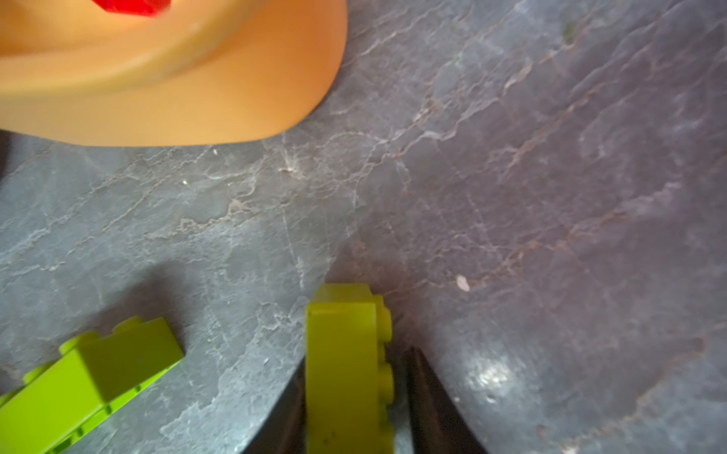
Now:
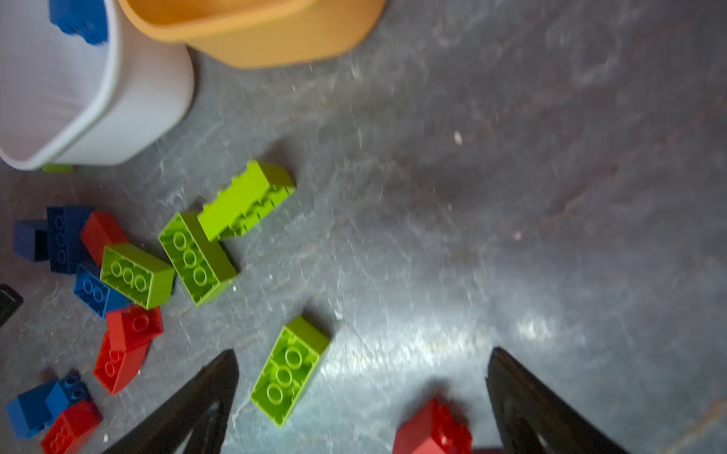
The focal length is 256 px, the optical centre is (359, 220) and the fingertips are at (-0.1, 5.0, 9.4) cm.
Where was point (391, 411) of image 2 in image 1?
out of view
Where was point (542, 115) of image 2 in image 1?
[586, 256]
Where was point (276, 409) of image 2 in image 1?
out of view
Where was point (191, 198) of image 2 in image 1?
out of view
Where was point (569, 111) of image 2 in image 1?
[625, 253]
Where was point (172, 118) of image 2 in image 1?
out of view
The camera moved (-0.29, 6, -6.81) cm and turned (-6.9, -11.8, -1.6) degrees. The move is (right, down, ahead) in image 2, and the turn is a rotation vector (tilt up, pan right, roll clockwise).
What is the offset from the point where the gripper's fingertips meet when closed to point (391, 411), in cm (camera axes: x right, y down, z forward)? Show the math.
In image 1: out of view, so can't triangulate
Estimated depth ~ 18.0 cm
Right of the camera ~ 2.3 cm
Down from the camera ~ 12.7 cm
From the fingertips = (right, down, depth) - fingertips = (2.3, 12.7, 18.0) - (-0.1, 5.0, 9.4) = (2.4, 7.7, 8.6) cm
Between the fingers? no
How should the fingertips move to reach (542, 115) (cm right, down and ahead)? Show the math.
In image 1: (586, 256)
Lens distortion: small
With the camera's turn undone = (586, 256) rotated by (6.9, 11.8, 1.6) degrees = (698, 239)
Parallax in x = 698 - 542 = 156 px
Pixels from centre = 698 - 359 = 339 px
Depth = (focal length * move right - pixels from centre * move ahead) / parallax = (256 * (-0.29) - 339 * (-6.81)) / 156 = (-74.24 - (-2308.59)) / 156 = 2234.35 / 156 = 14.3 cm
Right of the camera ~ 10.2 cm
Down from the camera ~ -5.5 cm
From the fingertips = (right, down, depth) - fingertips = (10.2, -5.5, 14.3) - (-0.1, 5.0, 9.4) = (10.3, -10.5, 4.9) cm
Between the fingers? no
